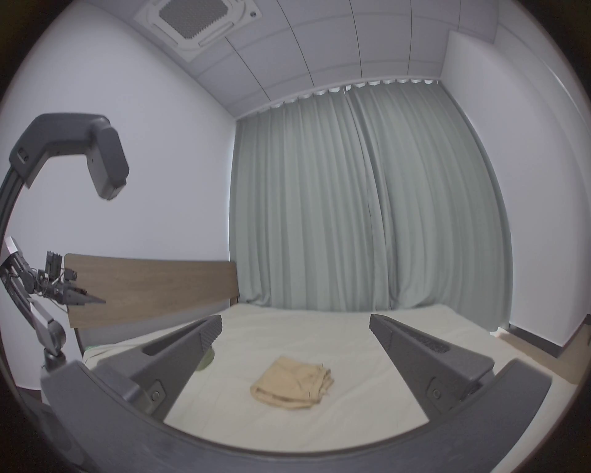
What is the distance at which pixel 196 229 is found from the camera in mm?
1351

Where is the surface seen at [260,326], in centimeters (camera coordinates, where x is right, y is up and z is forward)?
(-24.1, -63.1, 102.7)

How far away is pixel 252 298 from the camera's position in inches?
61.92

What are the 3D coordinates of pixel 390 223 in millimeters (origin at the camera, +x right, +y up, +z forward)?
(799, 115, 1206)

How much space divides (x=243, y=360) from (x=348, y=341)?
1.838ft

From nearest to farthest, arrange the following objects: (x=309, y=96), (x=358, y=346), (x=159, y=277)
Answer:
(x=358, y=346)
(x=159, y=277)
(x=309, y=96)

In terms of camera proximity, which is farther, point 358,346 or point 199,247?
point 199,247

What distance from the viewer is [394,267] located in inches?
46.72

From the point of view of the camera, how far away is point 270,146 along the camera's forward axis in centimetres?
171.0

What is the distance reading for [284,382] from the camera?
46.8 cm

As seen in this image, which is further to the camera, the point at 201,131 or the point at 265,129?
the point at 265,129

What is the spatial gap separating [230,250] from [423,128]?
2406 millimetres

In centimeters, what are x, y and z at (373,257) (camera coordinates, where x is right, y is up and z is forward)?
(65.6, -16.6, 123.8)

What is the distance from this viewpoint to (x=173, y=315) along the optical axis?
938 millimetres

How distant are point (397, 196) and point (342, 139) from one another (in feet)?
2.600

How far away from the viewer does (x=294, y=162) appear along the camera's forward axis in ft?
5.221

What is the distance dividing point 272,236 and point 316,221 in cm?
46.1

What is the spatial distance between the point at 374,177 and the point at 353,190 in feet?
0.736

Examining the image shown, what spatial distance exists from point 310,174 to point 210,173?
1073 millimetres

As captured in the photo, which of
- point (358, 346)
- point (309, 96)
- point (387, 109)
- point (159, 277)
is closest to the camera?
point (358, 346)

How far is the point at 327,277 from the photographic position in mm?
1385

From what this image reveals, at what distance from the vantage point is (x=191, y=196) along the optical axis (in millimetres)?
1320

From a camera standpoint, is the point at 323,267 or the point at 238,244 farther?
the point at 238,244
